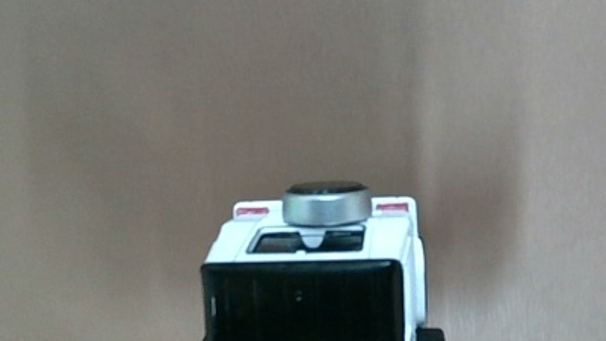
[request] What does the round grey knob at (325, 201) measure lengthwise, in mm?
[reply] 20 millimeters
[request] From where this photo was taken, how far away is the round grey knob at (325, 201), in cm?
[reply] 13.2 centimeters
